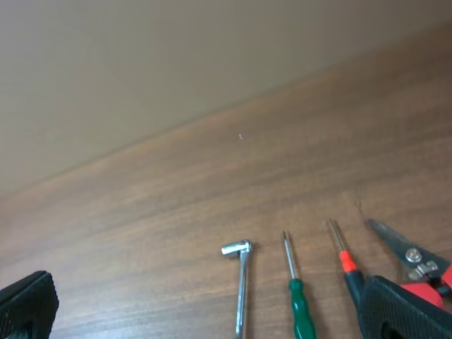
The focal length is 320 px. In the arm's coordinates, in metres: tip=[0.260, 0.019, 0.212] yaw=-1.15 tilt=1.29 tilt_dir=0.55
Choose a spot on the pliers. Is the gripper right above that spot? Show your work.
Pliers: at (439, 280)
Spot straight below the gripper: below the image
Gap right in the image ~ 0.115 m
Gap up in the image ~ 0.089 m
Image right, in the arm's axes = (cos(yaw), sin(yaw)) = (cos(-1.15), sin(-1.15)) = (0.408, -0.913)
Image up, in the arm's axes = (-sin(yaw), cos(yaw)) = (0.913, 0.408)
Move = gap right * image right + gap up * image up = 0.115 * (0.408, -0.913) + 0.089 * (0.913, 0.408) = (0.128, -0.069) m
New position = tip + move = (0.260, 0.019) + (0.128, -0.069) = (0.388, -0.050) m
Distance to move = sqrt(0.128**2 + (-0.069)**2) = 0.145 m
Lined up (within 0.02 m)? 0.145 >= 0.02, so no
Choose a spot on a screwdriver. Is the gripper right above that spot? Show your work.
Screwdriver: at (304, 324)
Spot straight below the gripper: below the image
Gap right in the image ~ -0.001 m
Gap up in the image ~ 0.068 m
Image right, in the arm's axes = (cos(yaw), sin(yaw)) = (cos(-1.15), sin(-1.15)) = (0.408, -0.913)
Image up, in the arm's axes = (-sin(yaw), cos(yaw)) = (0.913, 0.408)
Move = gap right * image right + gap up * image up = -0.001 * (0.408, -0.913) + 0.068 * (0.913, 0.408) = (0.062, 0.029) m
New position = tip + move = (0.260, 0.019) + (0.062, 0.029) = (0.322, 0.048) m
Distance to move = sqrt(0.062**2 + 0.029**2) = 0.068 m
Lined up (within 0.02 m)? 0.068 >= 0.02, so no
